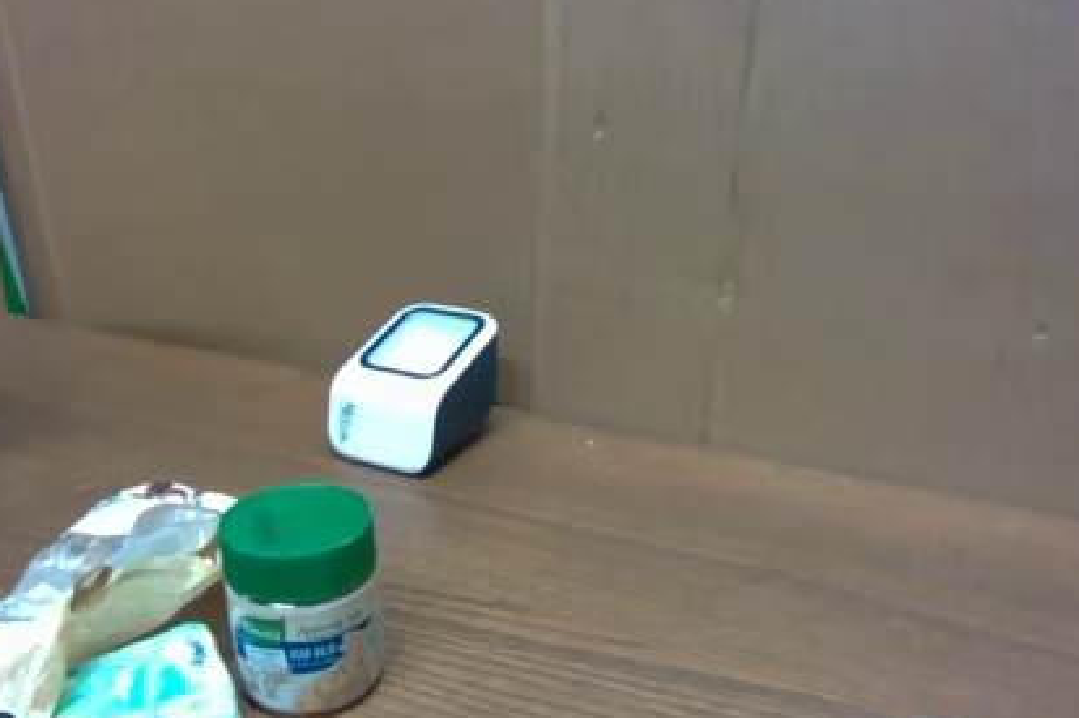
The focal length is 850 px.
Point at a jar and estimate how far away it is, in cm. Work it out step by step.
Pixel: (299, 549)
Edge pixels: (291, 488), (317, 711)
Span in pixels = √((317 − 291)² + (711 − 488)²) = 225 px
True span ≈ 9.8 cm
Distance = focal length × true span / span in pixels = 850 × 9.8 / 225 = 37.0 cm
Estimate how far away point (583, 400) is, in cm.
68.1
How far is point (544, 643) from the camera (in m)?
0.421
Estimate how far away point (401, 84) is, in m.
0.663
